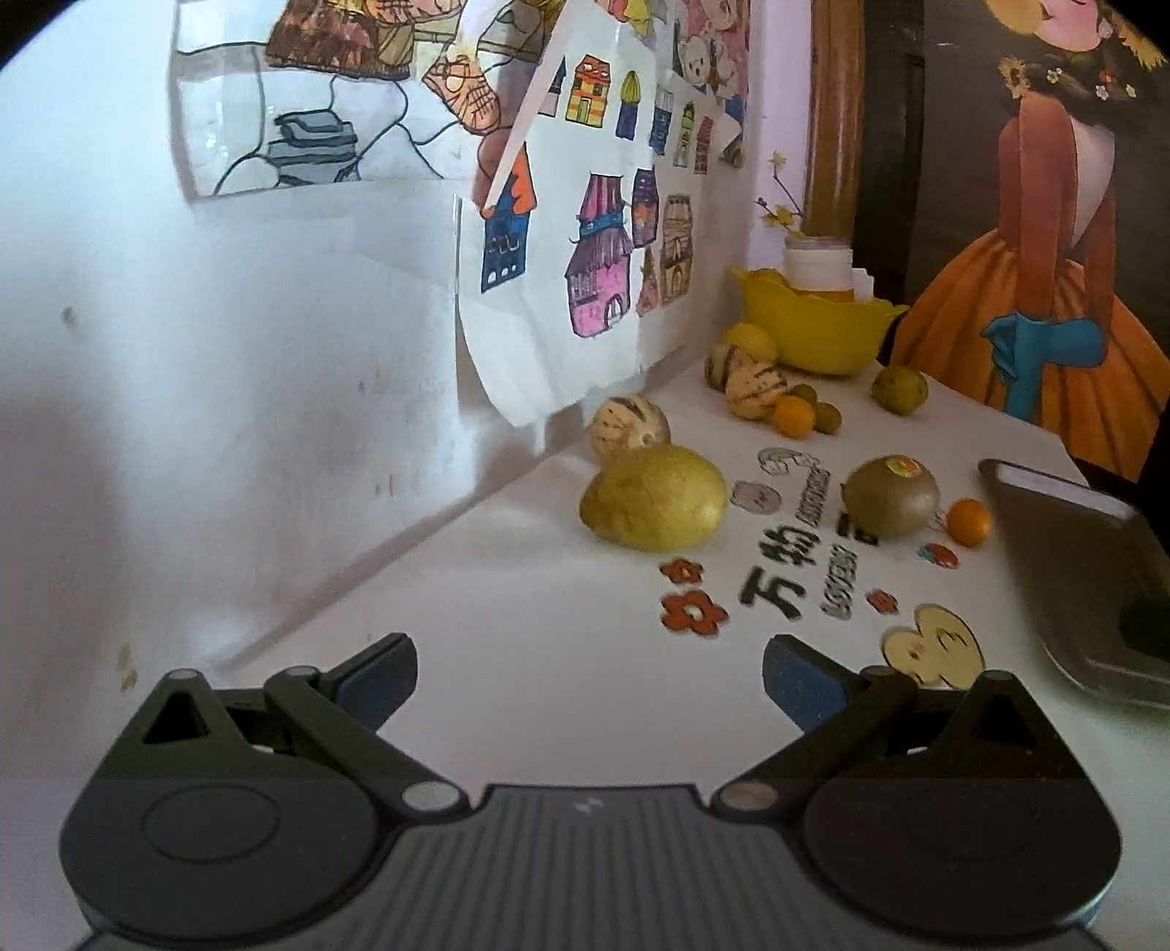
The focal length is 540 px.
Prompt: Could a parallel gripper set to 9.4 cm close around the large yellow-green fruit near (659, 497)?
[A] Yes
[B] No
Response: [A] Yes

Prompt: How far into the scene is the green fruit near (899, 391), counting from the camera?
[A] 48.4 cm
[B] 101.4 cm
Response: [A] 48.4 cm

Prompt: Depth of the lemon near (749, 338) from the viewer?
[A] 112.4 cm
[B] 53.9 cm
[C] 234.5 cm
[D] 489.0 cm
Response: [B] 53.9 cm

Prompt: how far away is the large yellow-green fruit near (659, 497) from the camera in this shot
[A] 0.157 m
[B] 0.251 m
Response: [B] 0.251 m

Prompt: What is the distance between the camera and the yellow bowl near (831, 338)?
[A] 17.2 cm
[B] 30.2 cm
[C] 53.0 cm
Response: [C] 53.0 cm

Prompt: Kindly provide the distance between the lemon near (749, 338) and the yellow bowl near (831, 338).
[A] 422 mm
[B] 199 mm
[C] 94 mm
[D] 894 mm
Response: [C] 94 mm

